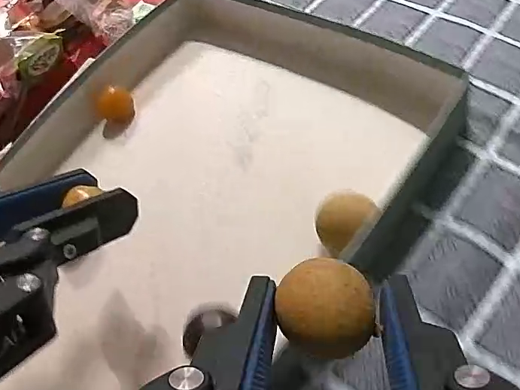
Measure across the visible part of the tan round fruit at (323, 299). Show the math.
True size ≈ 2.5 cm
Opposite edges: (320, 258), (328, 359)
Size in pixels = sqrt((328 - 320)^2 + (359 - 258)^2) = 101 px
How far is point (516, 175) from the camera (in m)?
0.209
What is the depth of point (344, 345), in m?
0.105
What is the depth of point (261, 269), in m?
0.204
